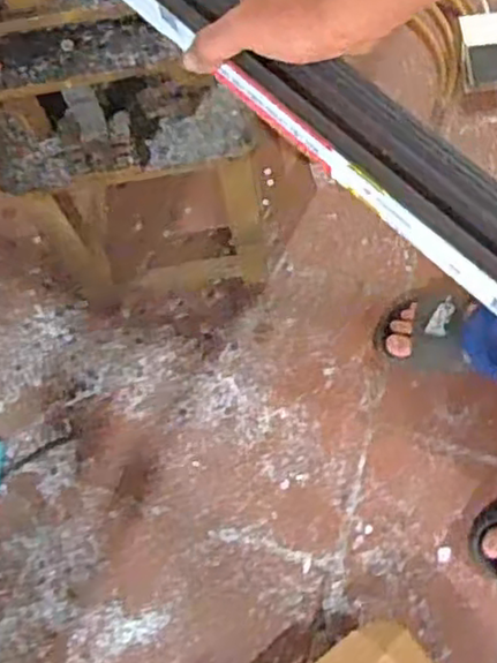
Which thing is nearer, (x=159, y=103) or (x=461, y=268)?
(x=461, y=268)

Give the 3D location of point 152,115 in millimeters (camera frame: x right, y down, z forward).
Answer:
(-99, -225, 827)

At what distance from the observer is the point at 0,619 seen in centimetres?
118.0

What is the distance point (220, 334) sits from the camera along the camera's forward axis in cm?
124.9

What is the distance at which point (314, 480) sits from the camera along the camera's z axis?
1195 millimetres

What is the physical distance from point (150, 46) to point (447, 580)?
813 mm

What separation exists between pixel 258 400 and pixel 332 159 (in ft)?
2.37

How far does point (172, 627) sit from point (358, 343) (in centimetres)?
46.3

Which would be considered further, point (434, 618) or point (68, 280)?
point (68, 280)

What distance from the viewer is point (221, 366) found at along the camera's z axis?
4.056 ft

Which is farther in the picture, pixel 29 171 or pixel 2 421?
pixel 2 421

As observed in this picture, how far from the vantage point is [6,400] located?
1249 millimetres

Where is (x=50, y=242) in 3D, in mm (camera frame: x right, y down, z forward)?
(-312, -145, 1296)

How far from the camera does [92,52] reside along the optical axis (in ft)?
2.38

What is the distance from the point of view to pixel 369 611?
1136 mm

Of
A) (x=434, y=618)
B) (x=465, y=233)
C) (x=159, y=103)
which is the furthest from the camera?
(x=434, y=618)

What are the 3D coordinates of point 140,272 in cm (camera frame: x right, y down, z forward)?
(-16.5, -9.5, 125.7)

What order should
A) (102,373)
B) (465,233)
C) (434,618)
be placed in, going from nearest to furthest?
(465,233) < (434,618) < (102,373)

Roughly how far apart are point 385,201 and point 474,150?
2.843 feet

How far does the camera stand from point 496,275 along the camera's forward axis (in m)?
0.50

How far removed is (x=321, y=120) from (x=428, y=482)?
2.536ft

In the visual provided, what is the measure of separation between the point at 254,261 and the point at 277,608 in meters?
0.49

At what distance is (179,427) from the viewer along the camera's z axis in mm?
1225
